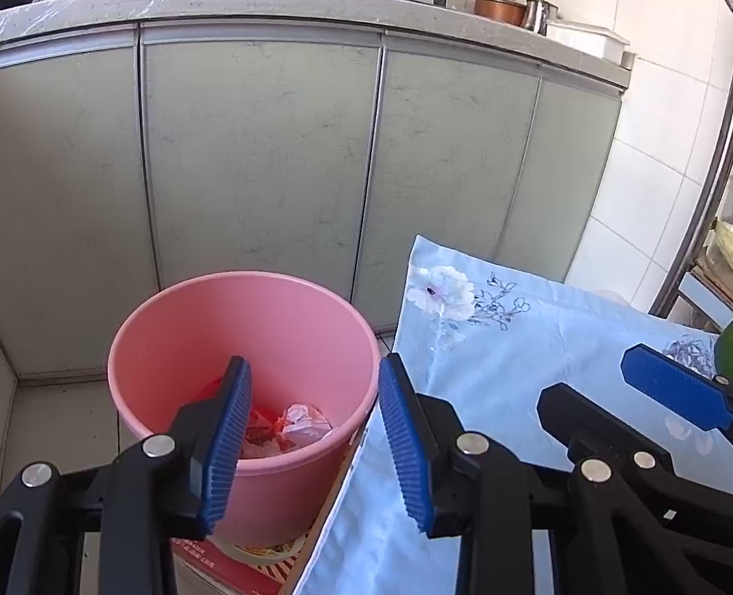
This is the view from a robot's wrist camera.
distance camera the point at (209, 551)
Answer: 37.9 cm.
If you measured from the camera, how much farther would the point at (452, 255) be than the pink bucket at (157, 345)?
Answer: 13.0 cm.
The grey cabinet doors at (252, 154) from the point at (452, 255), distance?
Answer: 37.1 cm.
